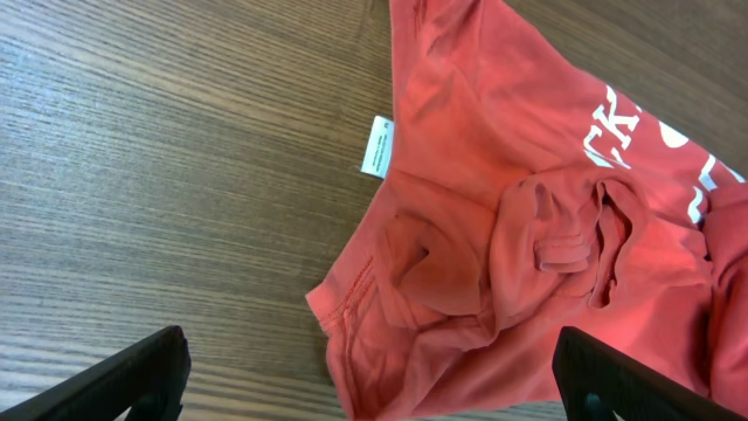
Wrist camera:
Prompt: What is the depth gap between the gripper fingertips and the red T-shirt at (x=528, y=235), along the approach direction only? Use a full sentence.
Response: The red T-shirt at (x=528, y=235) lies ahead of the gripper tips, along the gripper axis, by 0.122 meters.

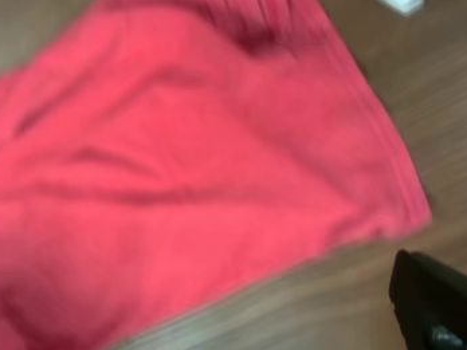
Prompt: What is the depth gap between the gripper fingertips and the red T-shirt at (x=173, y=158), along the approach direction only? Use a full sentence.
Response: The red T-shirt at (x=173, y=158) lies ahead of the gripper tips, along the gripper axis, by 0.244 meters.

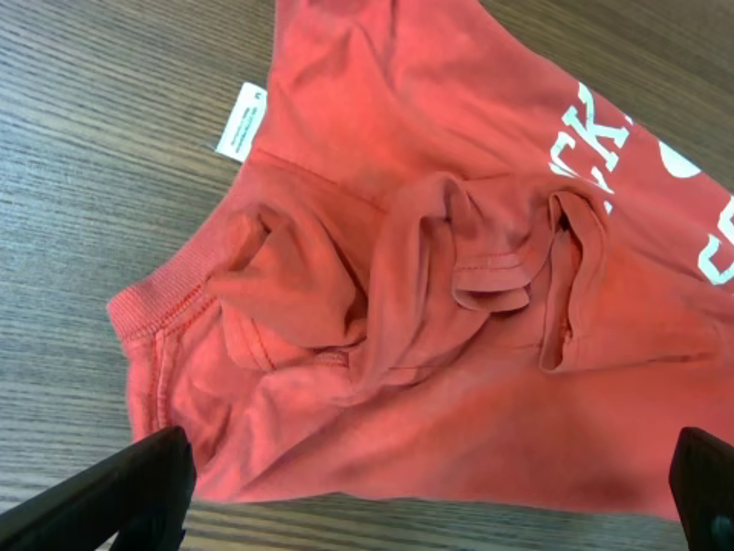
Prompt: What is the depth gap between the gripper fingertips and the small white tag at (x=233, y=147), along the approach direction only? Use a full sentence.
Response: The small white tag at (x=233, y=147) lies ahead of the gripper tips, along the gripper axis, by 0.137 meters.

